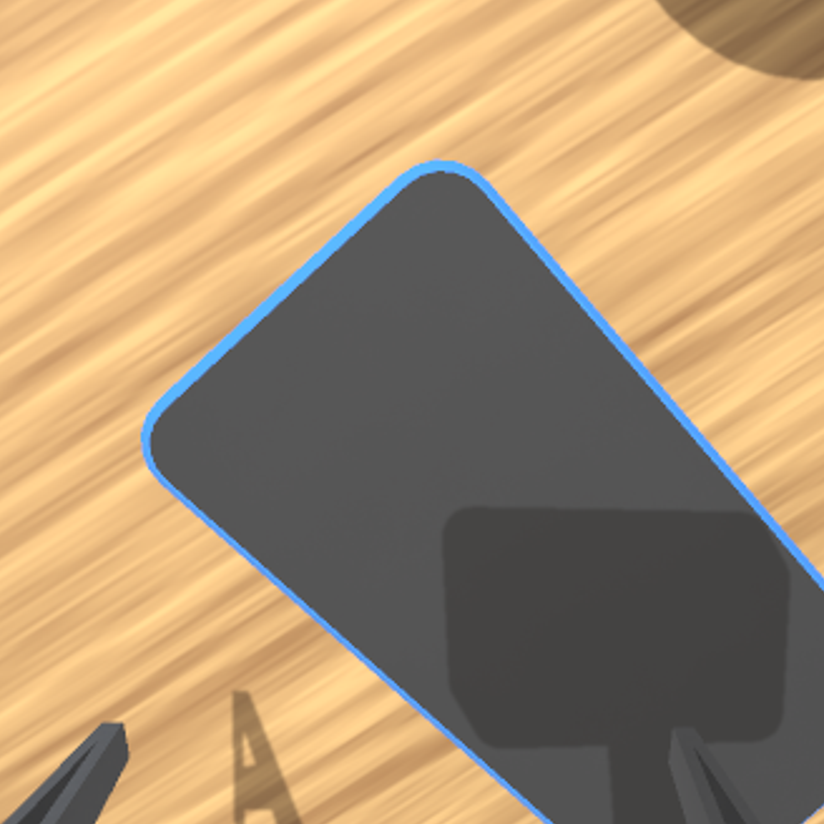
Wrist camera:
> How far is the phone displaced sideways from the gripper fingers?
The off-center distance of the phone from the gripper centerline is 2.0 cm to the right.
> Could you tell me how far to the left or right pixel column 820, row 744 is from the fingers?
The side offset from the fingertips to pixel column 820, row 744 works out to 8.5 cm to the right.
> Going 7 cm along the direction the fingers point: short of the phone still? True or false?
False.
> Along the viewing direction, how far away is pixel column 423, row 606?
The distance from the camera to pixel column 423, row 606 comes out to 12.6 cm.
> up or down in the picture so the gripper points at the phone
For pointing at the phone, the required shift in the wrist image is up.
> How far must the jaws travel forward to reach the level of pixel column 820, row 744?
Along the gripper's pointing direction, pixel column 820, row 744 lies ahead of the fingertips by 3.6 cm.
